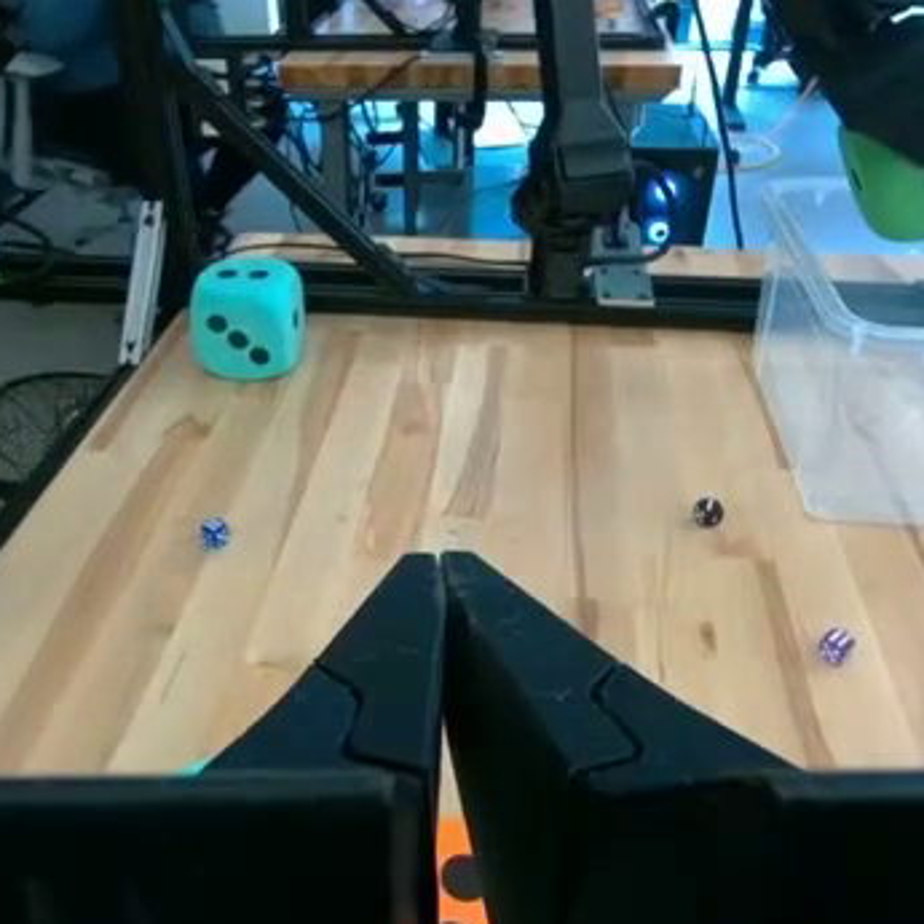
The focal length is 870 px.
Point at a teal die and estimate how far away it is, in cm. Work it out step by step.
Pixel: (247, 295)
Edges: (247, 258), (247, 378)
Apparent size = 378 - 258 = 120 px
Actual size ≈ 10.0 cm
Depth = focal length × actual size / apparent size = 870 × 10.0 / 120 = 72.5 cm
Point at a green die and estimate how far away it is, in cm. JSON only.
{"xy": [919, 202], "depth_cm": 53.0}
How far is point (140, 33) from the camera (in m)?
0.707
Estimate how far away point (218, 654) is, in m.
0.495
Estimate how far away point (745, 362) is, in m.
0.729
